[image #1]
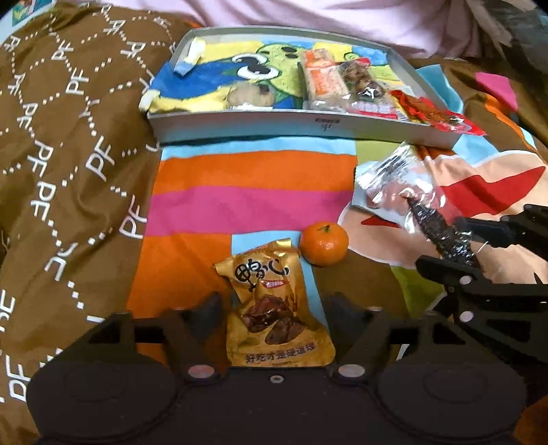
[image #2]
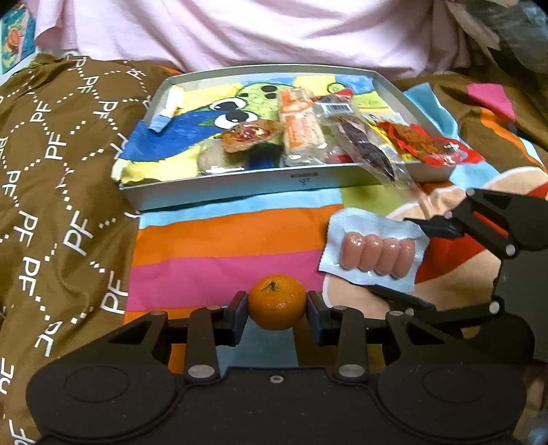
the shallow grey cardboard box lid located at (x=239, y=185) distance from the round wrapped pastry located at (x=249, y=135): 5.6 cm
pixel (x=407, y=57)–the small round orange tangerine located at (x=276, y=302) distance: 53.9 cm
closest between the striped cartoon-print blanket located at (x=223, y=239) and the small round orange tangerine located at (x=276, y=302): The small round orange tangerine
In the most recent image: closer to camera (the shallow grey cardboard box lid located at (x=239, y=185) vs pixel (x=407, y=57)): The shallow grey cardboard box lid located at (x=239, y=185)
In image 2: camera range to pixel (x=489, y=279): 16.6 cm
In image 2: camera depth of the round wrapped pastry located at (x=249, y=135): 23.5 cm
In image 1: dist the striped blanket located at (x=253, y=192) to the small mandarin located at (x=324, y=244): 7.5 cm
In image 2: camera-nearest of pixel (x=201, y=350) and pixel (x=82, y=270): Pixel (x=201, y=350)
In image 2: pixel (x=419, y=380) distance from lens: 5.1 cm
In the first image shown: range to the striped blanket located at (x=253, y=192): 21.3 cm
